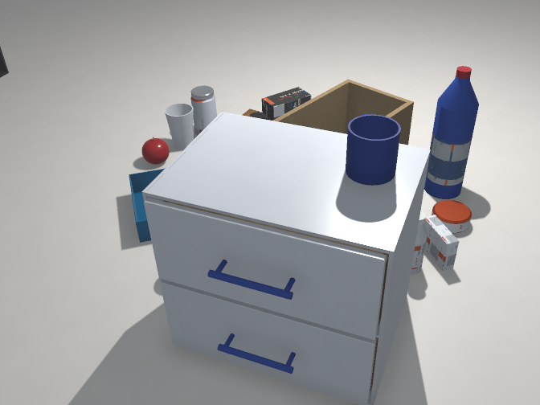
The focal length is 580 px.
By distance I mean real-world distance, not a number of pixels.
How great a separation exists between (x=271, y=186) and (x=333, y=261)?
0.520 feet

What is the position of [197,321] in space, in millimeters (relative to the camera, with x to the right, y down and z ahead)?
(-121, 199, 967)

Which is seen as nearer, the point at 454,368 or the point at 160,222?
the point at 160,222

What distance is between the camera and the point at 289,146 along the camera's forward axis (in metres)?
0.941

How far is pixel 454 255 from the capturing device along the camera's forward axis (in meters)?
1.156

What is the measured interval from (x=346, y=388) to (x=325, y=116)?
768mm

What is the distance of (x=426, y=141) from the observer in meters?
1.575

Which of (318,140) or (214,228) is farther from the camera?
(318,140)

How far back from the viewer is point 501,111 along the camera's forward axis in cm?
170.0

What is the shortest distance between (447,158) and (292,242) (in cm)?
66.0

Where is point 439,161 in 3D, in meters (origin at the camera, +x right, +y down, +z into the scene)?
(0.387, -0.093, 1.315)

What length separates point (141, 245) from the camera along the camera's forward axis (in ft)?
4.152

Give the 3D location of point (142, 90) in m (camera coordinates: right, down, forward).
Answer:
(-0.412, -0.363, 1.877)

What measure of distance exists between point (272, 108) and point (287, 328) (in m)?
0.853

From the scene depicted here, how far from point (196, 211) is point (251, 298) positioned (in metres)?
0.162

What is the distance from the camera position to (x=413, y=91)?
1820 millimetres

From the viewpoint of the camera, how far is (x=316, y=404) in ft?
3.074

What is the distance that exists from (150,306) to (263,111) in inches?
28.97

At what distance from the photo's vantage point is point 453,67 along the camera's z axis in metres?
1.956

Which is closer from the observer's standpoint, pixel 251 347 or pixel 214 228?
pixel 214 228

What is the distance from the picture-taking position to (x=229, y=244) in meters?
0.826
